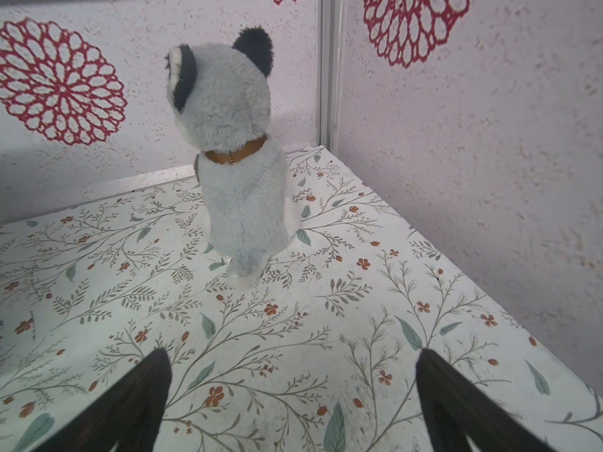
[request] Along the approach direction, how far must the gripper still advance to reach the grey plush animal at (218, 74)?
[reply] 22 centimetres
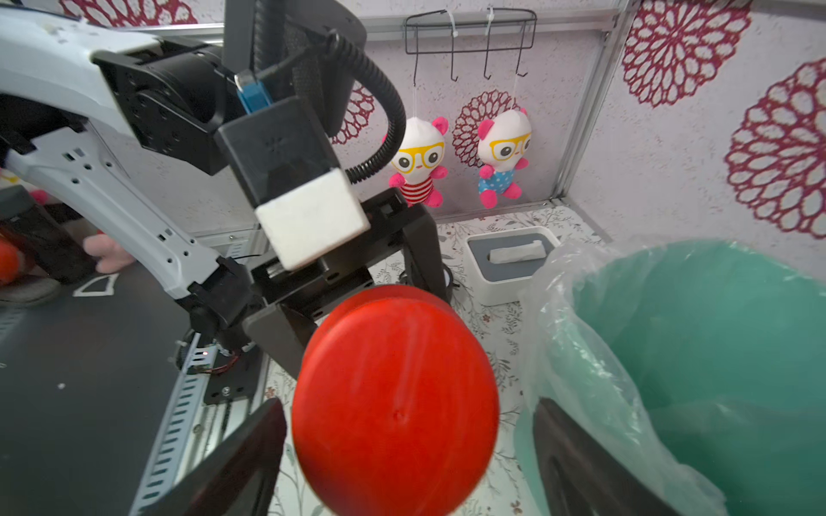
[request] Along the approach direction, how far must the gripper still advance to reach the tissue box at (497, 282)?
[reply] 36 centimetres
